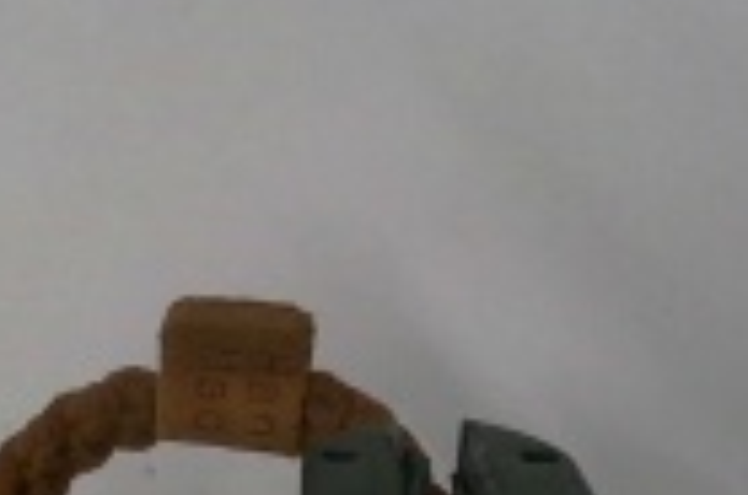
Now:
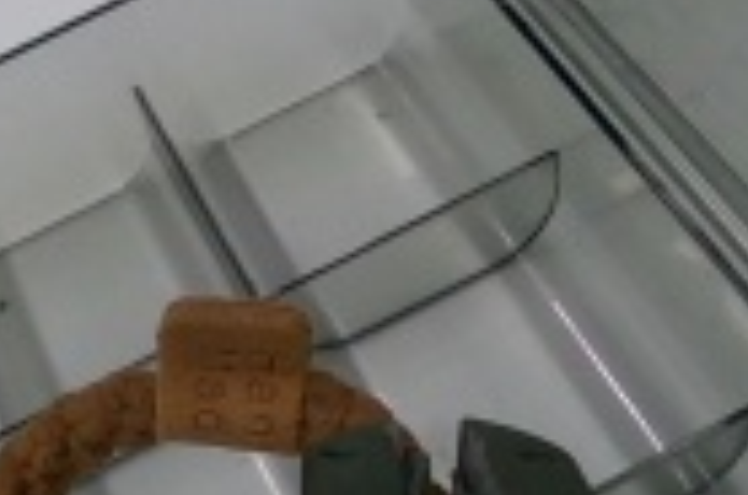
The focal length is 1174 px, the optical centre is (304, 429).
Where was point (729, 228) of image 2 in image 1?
out of view
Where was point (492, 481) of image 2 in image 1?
on the gripper
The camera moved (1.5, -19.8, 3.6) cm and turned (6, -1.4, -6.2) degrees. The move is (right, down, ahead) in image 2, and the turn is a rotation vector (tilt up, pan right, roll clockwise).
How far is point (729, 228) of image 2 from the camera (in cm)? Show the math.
Same point in image 1: out of view, so can't triangulate
Depth by eye ≈ 17.1 cm
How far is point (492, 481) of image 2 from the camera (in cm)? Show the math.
Same point in image 1: it moves with the camera, so can't triangulate
Depth by eye ≈ 8.8 cm
